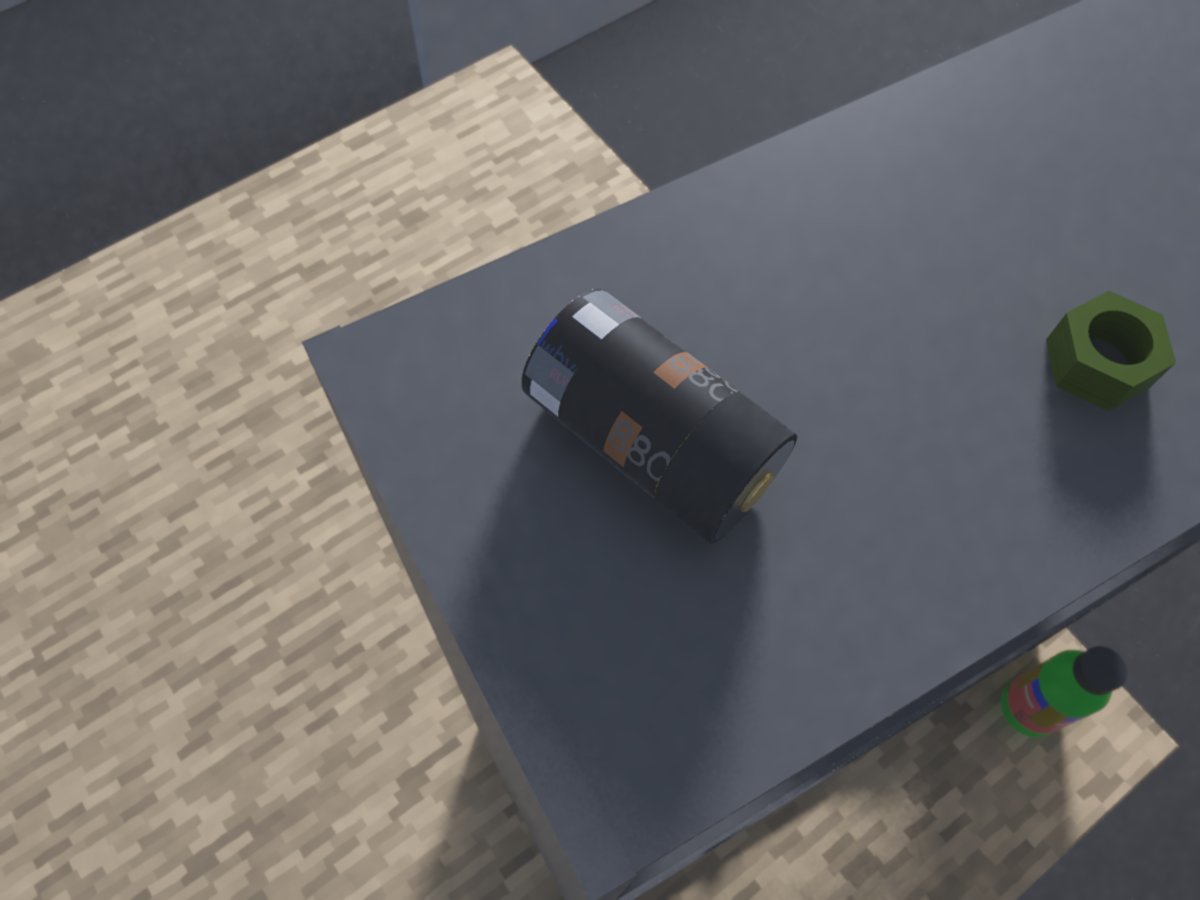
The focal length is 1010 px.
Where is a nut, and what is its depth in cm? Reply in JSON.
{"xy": [1124, 334], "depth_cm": 27.4}
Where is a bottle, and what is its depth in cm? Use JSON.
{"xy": [1062, 690], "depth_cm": 69.1}
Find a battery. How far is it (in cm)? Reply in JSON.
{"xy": [656, 413], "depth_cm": 23.2}
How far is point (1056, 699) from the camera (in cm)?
69.7
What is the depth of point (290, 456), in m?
0.859
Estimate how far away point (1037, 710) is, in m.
0.725
